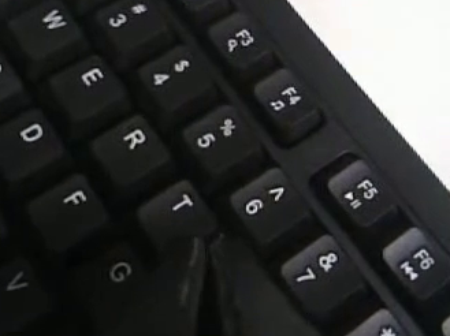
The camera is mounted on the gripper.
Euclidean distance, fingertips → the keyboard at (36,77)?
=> 2.9 in.
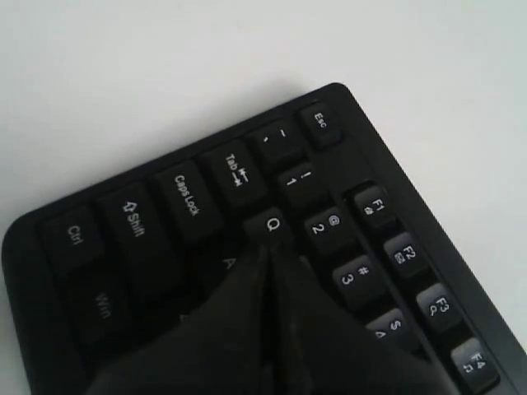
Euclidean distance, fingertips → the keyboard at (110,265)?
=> 2.0 in.
